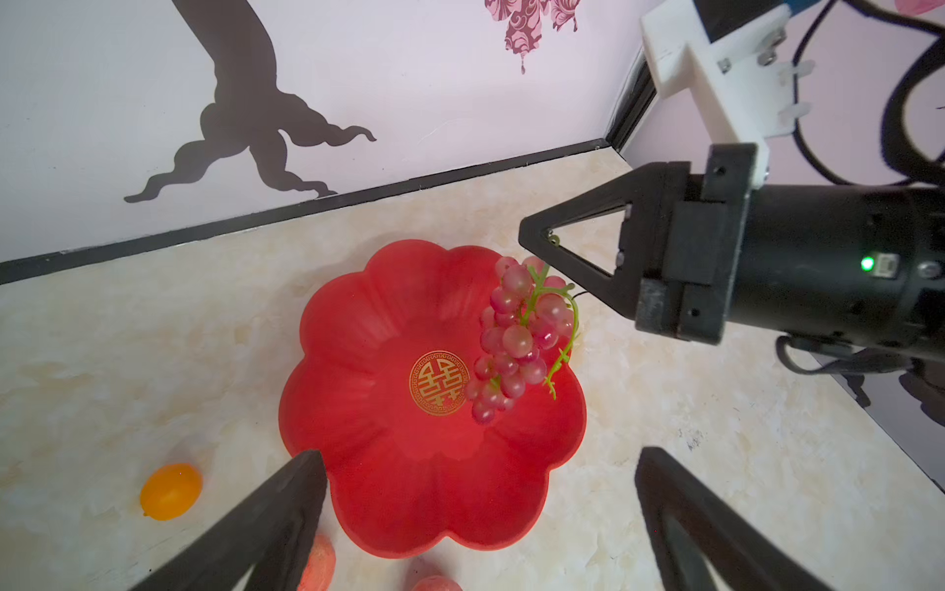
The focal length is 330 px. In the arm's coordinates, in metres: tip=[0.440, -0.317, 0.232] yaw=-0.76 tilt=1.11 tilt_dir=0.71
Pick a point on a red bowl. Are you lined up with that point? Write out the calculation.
Red bowl: pixel (428, 476)
Spot straight below the gripper: (422, 513)
Gap right in the image ~ 0.004 m
Gap up in the image ~ 0.025 m
Image right, in the arm's axes = (cos(yaw), sin(yaw)) = (cos(-0.76), sin(-0.76)) = (0.725, -0.689)
Image up, in the arm's axes = (-sin(yaw), cos(yaw)) = (0.689, 0.725)
Move = gap right * image right + gap up * image up = 0.004 * (0.725, -0.689) + 0.025 * (0.689, 0.725) = (0.020, 0.015) m
Goal = tip + move = (0.440, -0.317) + (0.020, 0.015) = (0.460, -0.302) m
Length of the move = sqrt(0.020**2 + 0.015**2) = 0.025 m
Lined up (within 0.02 m)? 0.025 >= 0.02, so no
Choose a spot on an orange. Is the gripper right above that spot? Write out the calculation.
Orange: pixel (172, 487)
Spot straight below the gripper: (422, 513)
Gap right in the image ~ -0.168 m
Gap up in the image ~ 0.014 m
Image right, in the arm's axes = (cos(yaw), sin(yaw)) = (cos(-0.76), sin(-0.76)) = (0.725, -0.689)
Image up, in the arm's axes = (-sin(yaw), cos(yaw)) = (0.689, 0.725)
Move = gap right * image right + gap up * image up = -0.168 * (0.725, -0.689) + 0.014 * (0.689, 0.725) = (-0.112, 0.126) m
Goal = tip + move = (0.440, -0.317) + (-0.112, 0.126) = (0.328, -0.191) m
Length of the move = sqrt((-0.112)**2 + 0.126**2) = 0.169 m
Lined up (within 0.02 m)? 0.169 >= 0.02, so no
